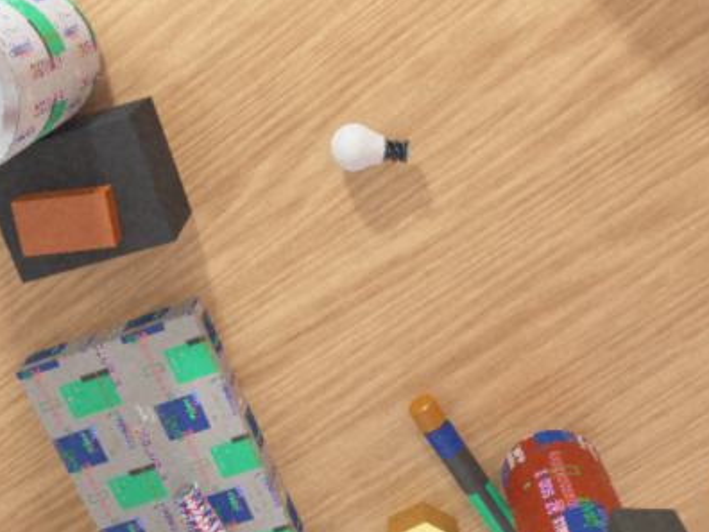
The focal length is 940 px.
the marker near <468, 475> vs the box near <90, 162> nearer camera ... The box
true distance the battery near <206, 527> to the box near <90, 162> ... 19.9 cm
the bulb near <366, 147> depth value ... 43.3 cm
